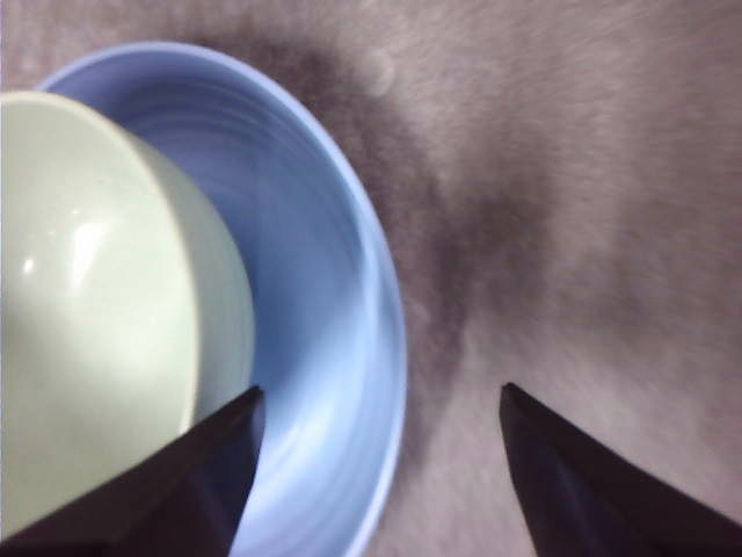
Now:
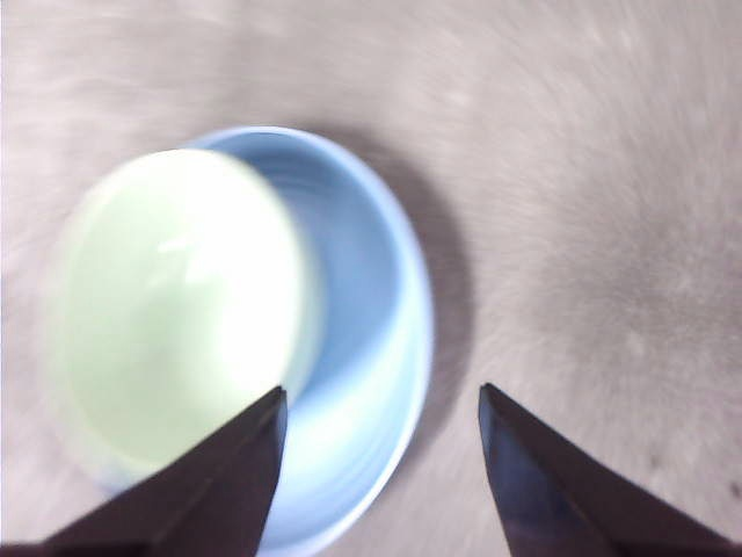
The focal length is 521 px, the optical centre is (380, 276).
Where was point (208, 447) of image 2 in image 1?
on the gripper
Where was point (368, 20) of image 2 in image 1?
out of view
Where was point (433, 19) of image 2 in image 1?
out of view
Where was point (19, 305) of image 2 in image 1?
out of view
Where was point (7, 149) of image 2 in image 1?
out of view
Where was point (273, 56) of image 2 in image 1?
out of view
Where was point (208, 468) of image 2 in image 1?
on the gripper
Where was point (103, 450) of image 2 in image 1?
out of view
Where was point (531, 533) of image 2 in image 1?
on the gripper
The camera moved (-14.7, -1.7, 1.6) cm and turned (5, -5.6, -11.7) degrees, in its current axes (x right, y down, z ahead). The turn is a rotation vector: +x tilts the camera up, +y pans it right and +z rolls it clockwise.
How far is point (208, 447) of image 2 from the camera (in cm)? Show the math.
Same point in image 1: it moves with the camera, so can't triangulate
Depth by eye ≈ 9.2 cm
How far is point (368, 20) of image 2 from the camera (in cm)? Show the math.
Same point in image 1: out of view, so can't triangulate
Depth by eye ≈ 26.2 cm
